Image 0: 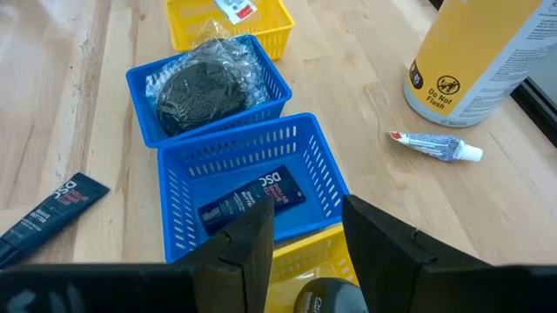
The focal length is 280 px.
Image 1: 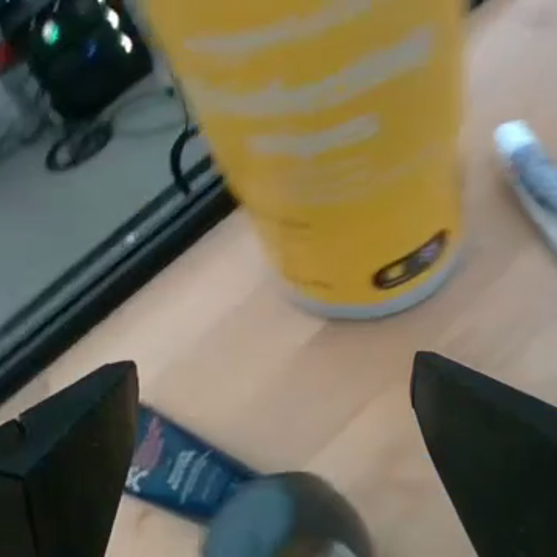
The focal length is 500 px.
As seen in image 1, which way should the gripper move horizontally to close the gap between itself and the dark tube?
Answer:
left
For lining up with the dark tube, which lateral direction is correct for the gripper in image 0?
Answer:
left
